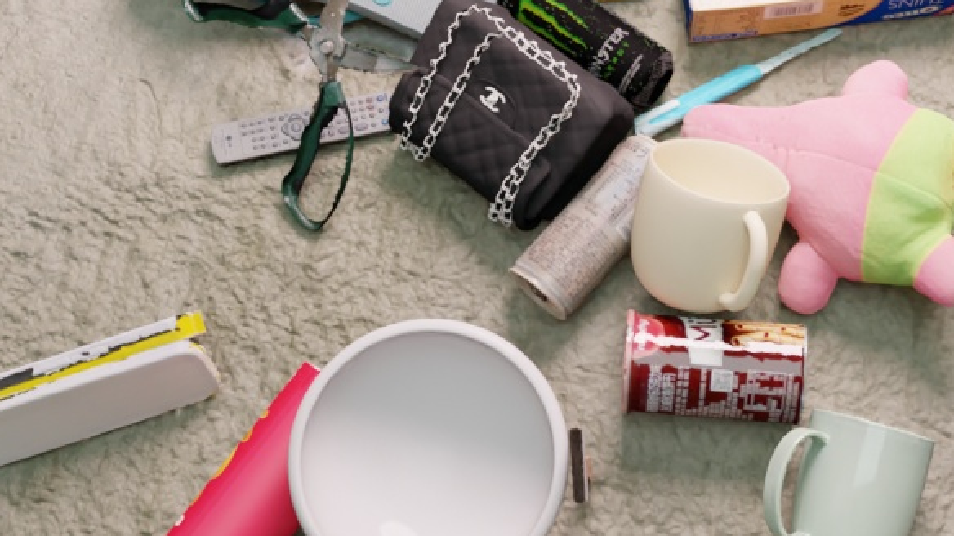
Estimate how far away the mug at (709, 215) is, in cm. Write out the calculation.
Opposite edges: (709, 139), (709, 314)
True span ≈ 11.7 cm
Span in the image = 314 − 139 = 175 px
Focal length ≈ 1500 px
Depth = focal length × true span ÷ span in the image = 1500 × 11.7 ÷ 175 = 100.3 cm
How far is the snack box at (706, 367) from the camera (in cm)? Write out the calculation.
Opposite edges: (625, 361), (804, 375)
True span ≈ 12.1 cm
Span in the image = √((804 − 625)² + (375 − 361)²) = 180 px
Depth = focal length × true span ÷ span in the image = 1500 × 12.1 ÷ 180 = 100.8 cm
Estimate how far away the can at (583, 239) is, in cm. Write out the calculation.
Opposite edges: (656, 143), (526, 292)
True span ≈ 13.9 cm
Span in the image = √((656 − 526)² + (292 − 143)²) = 198 px
Depth = focal length × true span ÷ span in the image = 1500 × 13.9 ÷ 198 = 105.3 cm
